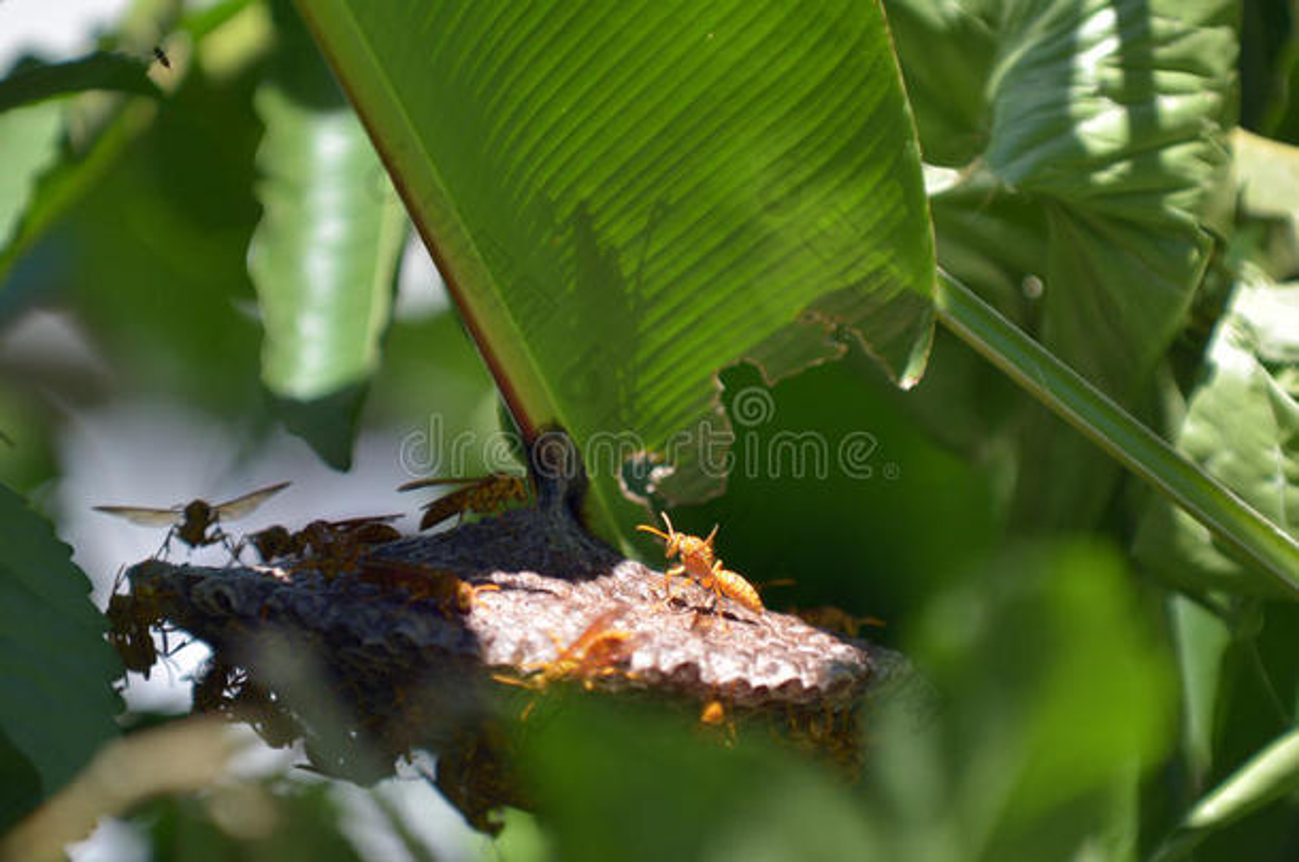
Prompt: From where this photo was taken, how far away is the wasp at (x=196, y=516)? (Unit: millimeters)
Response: 354 millimeters

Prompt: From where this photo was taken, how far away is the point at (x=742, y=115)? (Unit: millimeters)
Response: 315 millimeters

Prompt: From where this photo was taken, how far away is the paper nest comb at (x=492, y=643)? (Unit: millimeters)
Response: 292 millimeters

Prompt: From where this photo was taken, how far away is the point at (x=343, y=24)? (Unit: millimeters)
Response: 328 millimeters

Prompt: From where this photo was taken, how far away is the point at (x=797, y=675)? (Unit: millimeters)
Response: 298 millimeters

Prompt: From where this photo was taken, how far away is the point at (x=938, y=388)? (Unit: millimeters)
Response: 393 millimeters

